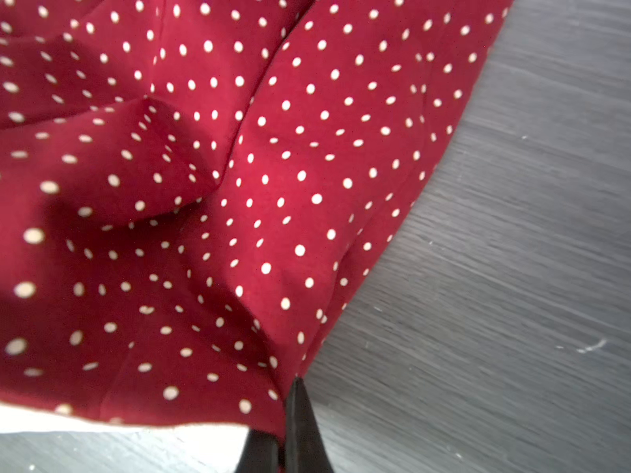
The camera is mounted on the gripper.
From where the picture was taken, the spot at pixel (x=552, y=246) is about 134 mm away.
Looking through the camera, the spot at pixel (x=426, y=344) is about 127 mm away.
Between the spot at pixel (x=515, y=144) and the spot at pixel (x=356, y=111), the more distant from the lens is the spot at pixel (x=515, y=144).
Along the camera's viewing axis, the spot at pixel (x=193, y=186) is 111 mm out.
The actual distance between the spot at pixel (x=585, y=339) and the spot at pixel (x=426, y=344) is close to 64 mm.
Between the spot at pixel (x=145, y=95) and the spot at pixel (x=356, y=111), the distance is 100 mm.
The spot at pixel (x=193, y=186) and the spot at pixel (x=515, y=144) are 154 mm apart.
